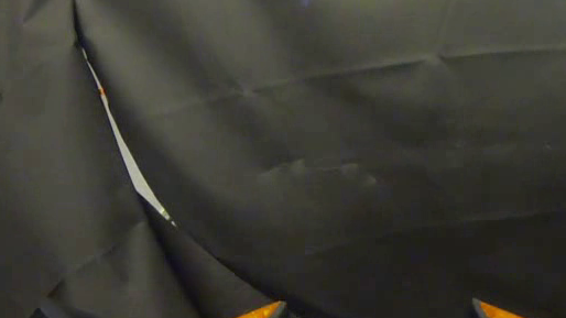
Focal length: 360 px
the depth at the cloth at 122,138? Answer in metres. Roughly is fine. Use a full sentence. The range from the camera to the cloth at 122,138 is 0.66 metres.
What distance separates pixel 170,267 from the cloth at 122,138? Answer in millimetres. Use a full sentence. Measured in 3D, the distance from pixel 170,267 to the cloth at 122,138 is 310 millimetres.
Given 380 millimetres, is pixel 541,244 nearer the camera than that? no
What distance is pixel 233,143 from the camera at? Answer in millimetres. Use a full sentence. Measured from the camera, pixel 233,143 is 666 millimetres away.
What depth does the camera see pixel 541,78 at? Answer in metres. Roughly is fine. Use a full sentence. Pixel 541,78 appears at a camera distance of 0.48 metres.
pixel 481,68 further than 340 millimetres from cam yes
